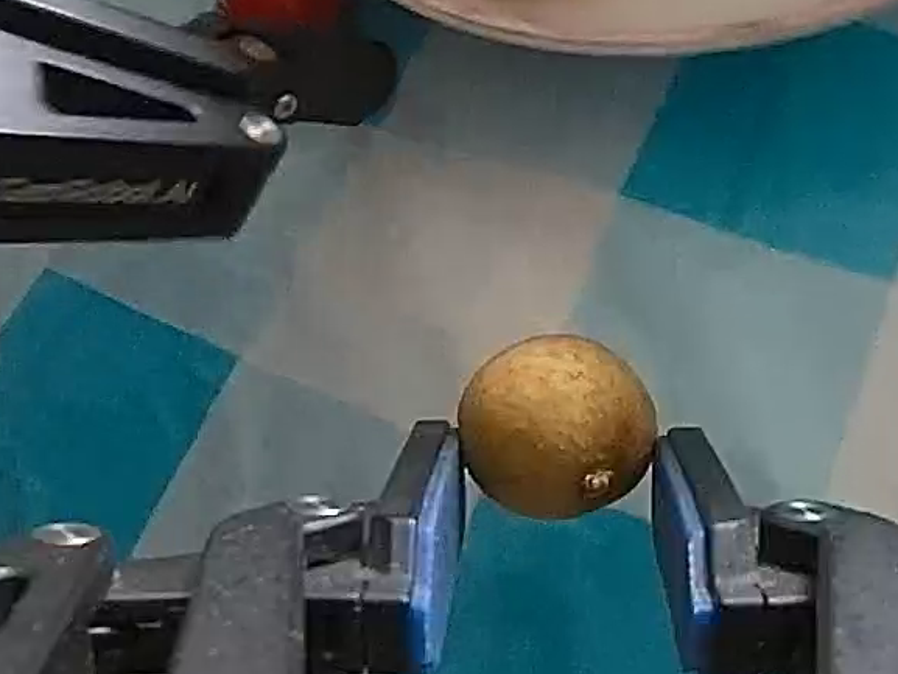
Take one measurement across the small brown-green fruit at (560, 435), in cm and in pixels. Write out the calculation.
Physical span ≈ 2.2 cm
Endpoints: (515, 345), (597, 509)
Span in the image = √((597 - 515)² + (509 - 345)²) = 183 px
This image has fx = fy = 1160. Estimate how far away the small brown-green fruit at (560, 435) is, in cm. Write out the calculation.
Distance from the camera = focal length × physical span / span in the image = 1160 × 2.2 / 183 = 13.9 cm
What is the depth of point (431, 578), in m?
0.100
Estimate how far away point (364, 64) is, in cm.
22.9
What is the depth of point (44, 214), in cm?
14.1
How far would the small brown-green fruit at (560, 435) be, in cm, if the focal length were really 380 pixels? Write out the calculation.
Distance from the camera = focal length × physical span / span in the image = 380 × 2.2 / 183 = 4.6 cm
